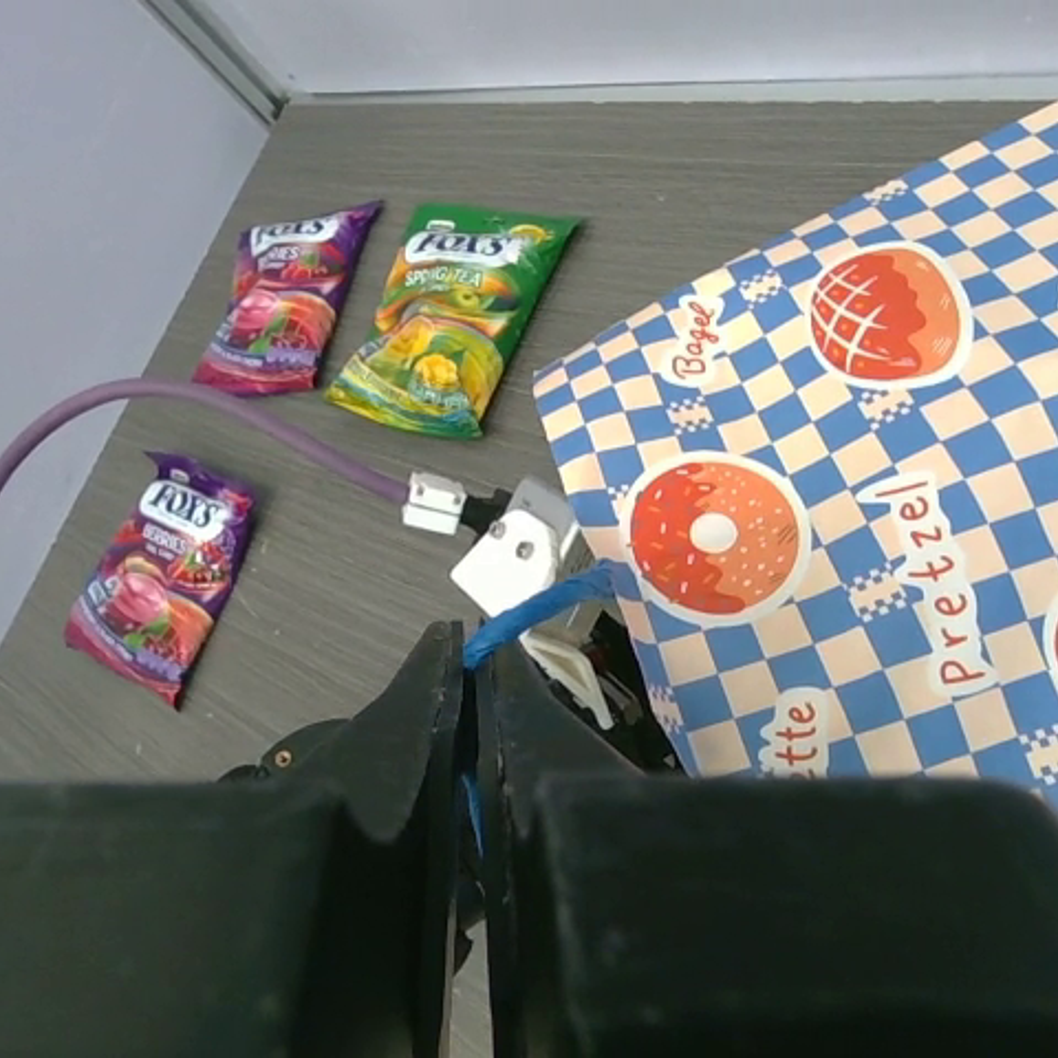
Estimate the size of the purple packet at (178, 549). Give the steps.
True size ≈ 15.6 cm
Edge pixels: (117, 671), (216, 474)
Apparent size = √((216 - 117)² + (671 - 474)²) = 220 px
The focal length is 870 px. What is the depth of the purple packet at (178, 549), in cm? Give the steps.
Depth = focal length · true size / apparent size = 870 · 15.6 / 220 = 61.7 cm
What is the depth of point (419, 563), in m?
0.525
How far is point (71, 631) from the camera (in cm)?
64.3
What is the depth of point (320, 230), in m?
0.643
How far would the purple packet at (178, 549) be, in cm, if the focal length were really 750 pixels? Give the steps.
Depth = focal length · true size / apparent size = 750 · 15.6 / 220 = 53.2 cm
